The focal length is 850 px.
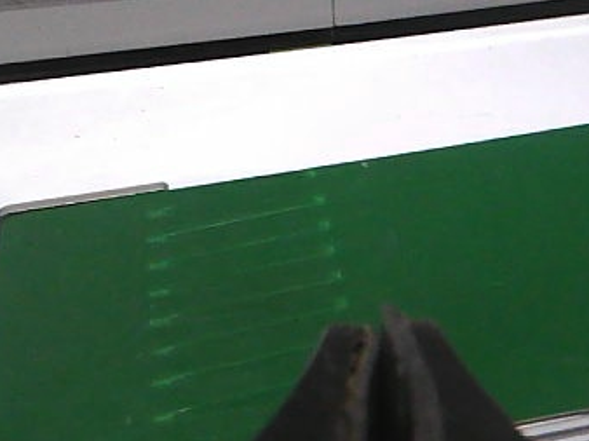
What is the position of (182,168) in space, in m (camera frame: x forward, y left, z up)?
(0.512, 0.066, 0.031)

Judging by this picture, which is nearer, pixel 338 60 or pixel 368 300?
pixel 368 300

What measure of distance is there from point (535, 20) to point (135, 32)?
0.275 meters

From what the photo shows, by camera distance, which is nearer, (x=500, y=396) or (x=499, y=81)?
(x=500, y=396)

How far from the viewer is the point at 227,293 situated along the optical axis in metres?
0.363

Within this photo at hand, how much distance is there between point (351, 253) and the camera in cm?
37.1

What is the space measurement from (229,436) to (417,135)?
0.840 feet

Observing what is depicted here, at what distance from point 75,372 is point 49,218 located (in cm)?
8.4

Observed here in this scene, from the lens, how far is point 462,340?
336 millimetres

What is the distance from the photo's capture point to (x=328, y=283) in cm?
36.2

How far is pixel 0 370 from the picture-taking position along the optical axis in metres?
0.348

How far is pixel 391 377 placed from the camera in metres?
0.109

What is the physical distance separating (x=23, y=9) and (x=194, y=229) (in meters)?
0.240

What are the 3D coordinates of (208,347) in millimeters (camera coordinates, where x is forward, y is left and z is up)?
(346, 34, -50)

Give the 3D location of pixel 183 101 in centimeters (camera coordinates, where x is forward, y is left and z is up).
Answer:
(55.3, 7.0, 7.6)

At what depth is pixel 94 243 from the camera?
387 mm

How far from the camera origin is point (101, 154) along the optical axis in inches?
20.68

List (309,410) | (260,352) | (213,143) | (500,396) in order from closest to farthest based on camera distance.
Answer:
(309,410) → (500,396) → (260,352) → (213,143)

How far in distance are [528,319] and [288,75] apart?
281 millimetres

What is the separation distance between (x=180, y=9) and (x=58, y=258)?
9.19 inches

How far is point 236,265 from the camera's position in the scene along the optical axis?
1.220ft

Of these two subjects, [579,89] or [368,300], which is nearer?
[368,300]

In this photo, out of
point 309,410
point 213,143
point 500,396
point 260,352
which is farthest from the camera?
point 213,143
